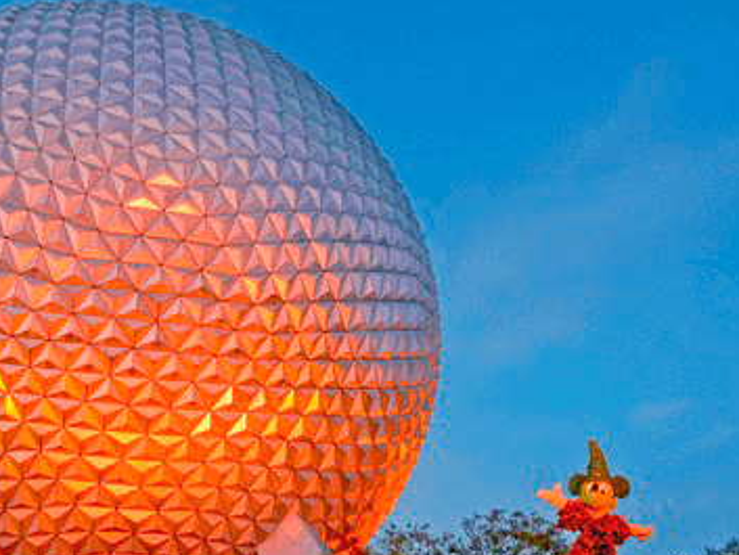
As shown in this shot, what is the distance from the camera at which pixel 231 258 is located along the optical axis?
31947 mm

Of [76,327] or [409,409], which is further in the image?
[409,409]

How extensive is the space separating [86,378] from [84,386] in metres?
0.21

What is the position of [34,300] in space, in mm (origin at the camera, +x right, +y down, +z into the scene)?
(-7996, 564, 30353)

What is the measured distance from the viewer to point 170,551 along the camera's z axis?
3237 cm

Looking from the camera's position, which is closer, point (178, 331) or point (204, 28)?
point (178, 331)

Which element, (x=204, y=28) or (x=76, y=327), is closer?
(x=76, y=327)

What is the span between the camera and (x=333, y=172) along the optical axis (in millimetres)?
35197

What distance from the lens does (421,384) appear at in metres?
36.7

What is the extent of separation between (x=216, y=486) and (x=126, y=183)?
7.91m

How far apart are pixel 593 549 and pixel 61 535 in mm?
20442

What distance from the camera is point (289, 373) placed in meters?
32.6

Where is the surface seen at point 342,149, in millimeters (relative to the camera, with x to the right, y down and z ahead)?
(-780, -3547, 36377)

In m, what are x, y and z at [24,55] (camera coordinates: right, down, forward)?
(-8.99, -5.71, 33.74)

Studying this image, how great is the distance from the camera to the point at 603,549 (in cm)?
1413

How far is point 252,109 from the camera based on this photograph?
34521 millimetres

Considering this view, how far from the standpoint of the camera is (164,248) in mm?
31356

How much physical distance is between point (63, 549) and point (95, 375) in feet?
15.6

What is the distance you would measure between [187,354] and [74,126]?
20.7 ft

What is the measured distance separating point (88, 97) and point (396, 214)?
961 cm

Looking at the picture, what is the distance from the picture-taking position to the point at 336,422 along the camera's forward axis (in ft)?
110
